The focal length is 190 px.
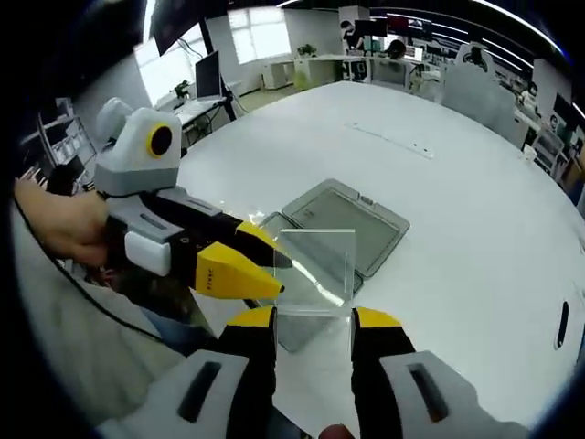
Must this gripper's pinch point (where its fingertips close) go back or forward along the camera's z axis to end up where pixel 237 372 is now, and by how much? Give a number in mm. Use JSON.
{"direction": "back", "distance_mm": 83}

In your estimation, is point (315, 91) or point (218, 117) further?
point (218, 117)

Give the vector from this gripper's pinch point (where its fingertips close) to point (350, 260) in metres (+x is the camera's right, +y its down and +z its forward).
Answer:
(0.018, -0.030, 0.002)

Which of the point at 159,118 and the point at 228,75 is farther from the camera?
the point at 228,75

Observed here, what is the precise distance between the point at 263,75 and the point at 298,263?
16.278ft

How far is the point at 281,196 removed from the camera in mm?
373

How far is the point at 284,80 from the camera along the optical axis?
3.613 meters

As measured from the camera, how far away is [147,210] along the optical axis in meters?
0.093

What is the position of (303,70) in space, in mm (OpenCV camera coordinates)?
(-104, -3048, 2980)

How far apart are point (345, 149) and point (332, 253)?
38.3cm

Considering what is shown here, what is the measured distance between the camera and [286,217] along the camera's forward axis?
0.908ft

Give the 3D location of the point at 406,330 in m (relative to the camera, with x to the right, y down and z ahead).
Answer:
(0.127, 0.139, 0.198)

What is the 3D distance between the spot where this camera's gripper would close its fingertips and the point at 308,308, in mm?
12

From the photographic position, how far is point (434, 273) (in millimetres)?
237

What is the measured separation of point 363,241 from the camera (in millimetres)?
269

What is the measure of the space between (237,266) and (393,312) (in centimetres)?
21.6

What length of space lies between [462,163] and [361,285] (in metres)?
0.462

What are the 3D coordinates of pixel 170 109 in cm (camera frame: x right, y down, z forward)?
(-179.3, -148.3, 169.9)

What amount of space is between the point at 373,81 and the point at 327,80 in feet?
7.864

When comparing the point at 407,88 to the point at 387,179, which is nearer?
the point at 387,179

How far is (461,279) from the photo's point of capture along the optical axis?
0.721 feet

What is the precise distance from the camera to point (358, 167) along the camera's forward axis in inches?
15.66

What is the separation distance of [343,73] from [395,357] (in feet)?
16.015

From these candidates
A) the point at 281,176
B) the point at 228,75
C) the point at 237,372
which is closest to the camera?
the point at 237,372

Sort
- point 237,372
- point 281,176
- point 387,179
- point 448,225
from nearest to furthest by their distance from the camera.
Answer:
1. point 237,372
2. point 448,225
3. point 387,179
4. point 281,176

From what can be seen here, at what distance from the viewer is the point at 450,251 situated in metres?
0.251

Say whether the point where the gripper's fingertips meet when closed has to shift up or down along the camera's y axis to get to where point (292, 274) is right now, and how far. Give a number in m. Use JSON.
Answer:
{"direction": "up", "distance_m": 0.020}
